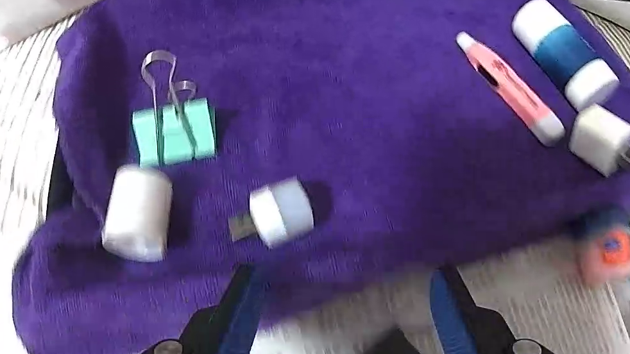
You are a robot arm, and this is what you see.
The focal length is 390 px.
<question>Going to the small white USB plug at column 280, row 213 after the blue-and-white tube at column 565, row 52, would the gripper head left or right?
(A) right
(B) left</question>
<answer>(B) left</answer>
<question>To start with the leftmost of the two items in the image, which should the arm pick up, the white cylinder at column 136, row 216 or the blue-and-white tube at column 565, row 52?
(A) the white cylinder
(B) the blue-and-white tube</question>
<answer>(A) the white cylinder</answer>
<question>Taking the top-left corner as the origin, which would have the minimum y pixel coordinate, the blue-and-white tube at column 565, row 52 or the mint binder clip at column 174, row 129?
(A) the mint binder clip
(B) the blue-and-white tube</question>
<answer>(B) the blue-and-white tube</answer>
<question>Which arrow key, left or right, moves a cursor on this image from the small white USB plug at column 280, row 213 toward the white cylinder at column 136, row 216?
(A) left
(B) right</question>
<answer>(A) left</answer>
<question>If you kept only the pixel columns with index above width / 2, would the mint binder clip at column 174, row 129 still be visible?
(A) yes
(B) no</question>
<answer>(B) no</answer>
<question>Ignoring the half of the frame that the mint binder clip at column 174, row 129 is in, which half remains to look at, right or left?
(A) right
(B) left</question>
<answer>(A) right</answer>
